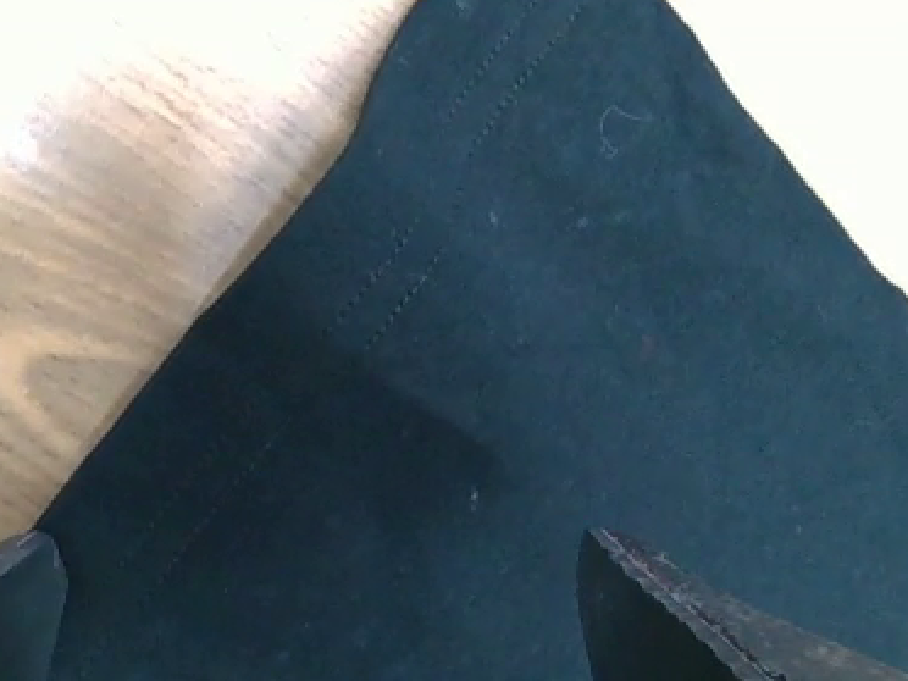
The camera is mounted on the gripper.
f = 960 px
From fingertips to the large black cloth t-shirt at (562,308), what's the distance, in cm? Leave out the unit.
6.1
